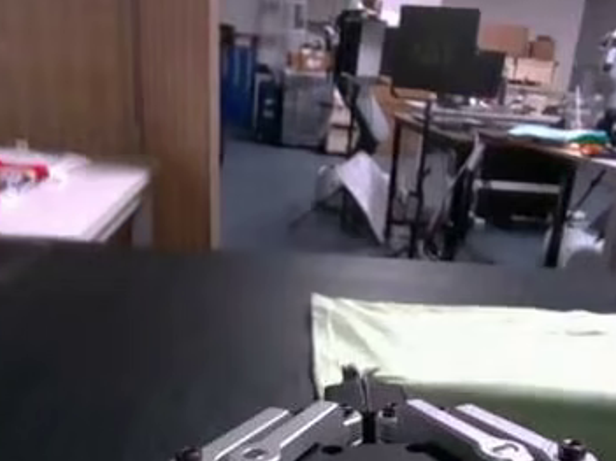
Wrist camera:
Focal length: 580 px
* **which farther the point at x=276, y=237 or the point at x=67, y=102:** the point at x=276, y=237
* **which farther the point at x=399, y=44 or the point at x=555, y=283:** the point at x=399, y=44
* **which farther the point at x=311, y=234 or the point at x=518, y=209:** the point at x=518, y=209
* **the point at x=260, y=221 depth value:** 12.3 feet
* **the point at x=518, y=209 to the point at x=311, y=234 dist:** 5.4 feet
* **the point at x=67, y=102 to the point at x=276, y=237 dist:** 6.8 feet
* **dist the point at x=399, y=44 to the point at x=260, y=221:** 5.6 feet
